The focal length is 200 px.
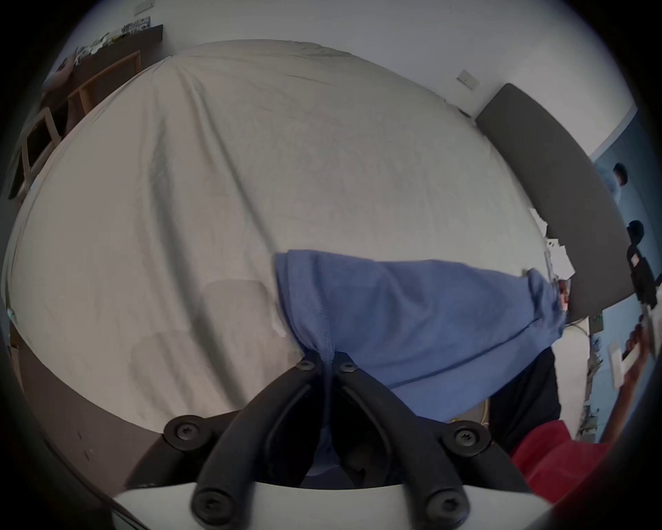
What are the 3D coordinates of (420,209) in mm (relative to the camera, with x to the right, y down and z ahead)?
(117, -74, 235)

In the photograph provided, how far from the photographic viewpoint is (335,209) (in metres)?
0.188

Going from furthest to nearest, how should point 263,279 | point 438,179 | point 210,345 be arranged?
point 438,179, point 263,279, point 210,345

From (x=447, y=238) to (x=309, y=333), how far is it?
0.220 m

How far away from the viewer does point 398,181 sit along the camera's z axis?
24.2 cm

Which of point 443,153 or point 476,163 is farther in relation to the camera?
point 476,163

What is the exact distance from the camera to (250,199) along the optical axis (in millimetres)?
163

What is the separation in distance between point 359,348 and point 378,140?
305 mm

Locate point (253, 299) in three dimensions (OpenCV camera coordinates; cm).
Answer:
(-5.7, 2.5, 13.6)

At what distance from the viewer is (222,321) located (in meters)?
0.123

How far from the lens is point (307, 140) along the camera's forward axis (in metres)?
0.219

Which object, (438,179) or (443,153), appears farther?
(443,153)

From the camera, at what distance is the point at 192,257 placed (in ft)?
0.428

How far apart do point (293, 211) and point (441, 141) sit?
471 millimetres

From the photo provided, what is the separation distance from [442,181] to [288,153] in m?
0.263

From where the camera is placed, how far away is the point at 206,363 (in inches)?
4.27

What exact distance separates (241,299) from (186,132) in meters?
0.237

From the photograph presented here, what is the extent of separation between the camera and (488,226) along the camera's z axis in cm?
30.1

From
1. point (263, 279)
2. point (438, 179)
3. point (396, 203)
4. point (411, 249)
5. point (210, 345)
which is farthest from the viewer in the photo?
point (438, 179)

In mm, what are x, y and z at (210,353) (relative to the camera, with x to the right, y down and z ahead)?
(-85, 61, 112)

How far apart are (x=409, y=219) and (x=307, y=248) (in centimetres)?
13.2

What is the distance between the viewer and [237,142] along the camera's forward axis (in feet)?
0.608

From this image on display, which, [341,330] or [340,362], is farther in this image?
[341,330]
